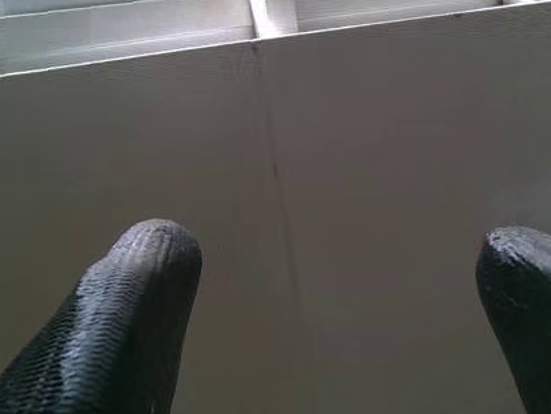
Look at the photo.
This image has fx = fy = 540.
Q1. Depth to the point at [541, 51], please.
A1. Depth: 307 millimeters.

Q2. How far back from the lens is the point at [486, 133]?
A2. 305 millimeters or so.

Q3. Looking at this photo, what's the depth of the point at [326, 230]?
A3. Maybe 287 millimeters.

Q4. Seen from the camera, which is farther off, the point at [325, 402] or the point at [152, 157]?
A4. Farther: the point at [325, 402]

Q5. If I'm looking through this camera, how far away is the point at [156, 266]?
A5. I'd estimate 80 millimeters.

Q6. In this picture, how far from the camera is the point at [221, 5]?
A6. The depth is 333 millimeters.

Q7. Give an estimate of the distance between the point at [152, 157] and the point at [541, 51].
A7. About 230 millimeters.

